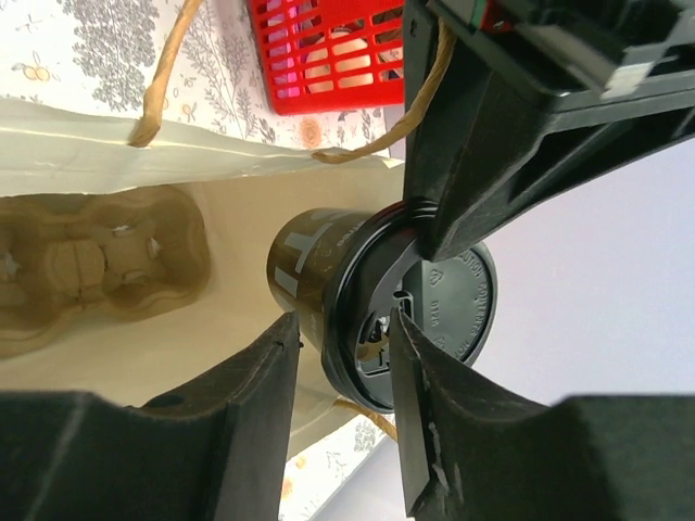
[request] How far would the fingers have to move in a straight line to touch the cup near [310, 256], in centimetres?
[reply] About 4 cm.
